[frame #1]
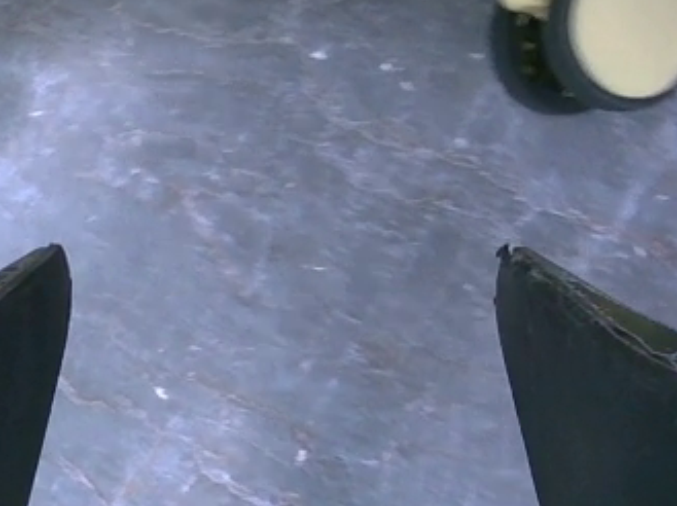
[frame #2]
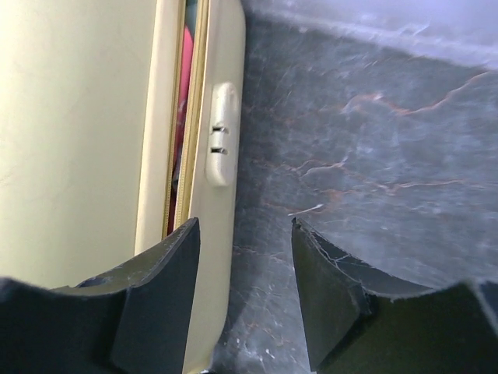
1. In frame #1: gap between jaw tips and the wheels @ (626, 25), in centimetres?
About 16.1 centimeters straight-line.
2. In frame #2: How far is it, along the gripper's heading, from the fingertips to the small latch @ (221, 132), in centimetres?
Looks like 10.1 centimeters.
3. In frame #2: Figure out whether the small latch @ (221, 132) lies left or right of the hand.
Easy: left.
